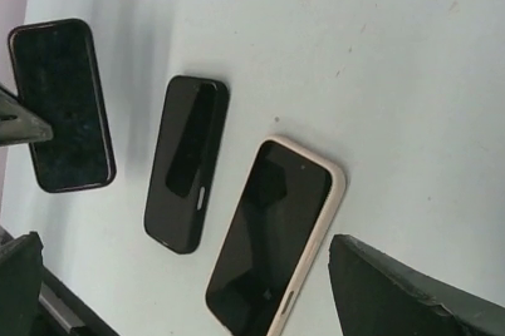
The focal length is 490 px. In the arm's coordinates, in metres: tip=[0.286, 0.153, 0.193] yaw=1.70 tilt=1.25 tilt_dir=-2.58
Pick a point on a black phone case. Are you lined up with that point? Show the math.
Black phone case: pixel (175, 212)
Spot straight below the gripper: (452, 249)
Offset right in the image: about -0.229 m
Offset up in the image: about 0.038 m
Image right, in the arm's axes = (cos(yaw), sin(yaw)) = (cos(1.70), sin(1.70)) = (-0.129, 0.992)
Image up, in the arm's axes = (-sin(yaw), cos(yaw)) = (-0.992, -0.129)
Move = offset right * image right + offset up * image up = -0.229 * (-0.129, 0.992) + 0.038 * (-0.992, -0.129) = (-0.008, -0.232) m
Goal = tip + move = (0.286, 0.153) + (-0.008, -0.232) = (0.278, -0.079) m
Distance to move = sqrt((-0.008)^2 + (-0.232)^2) = 0.232 m
Lined up (within 0.02 m)? 0.232 >= 0.02, so no
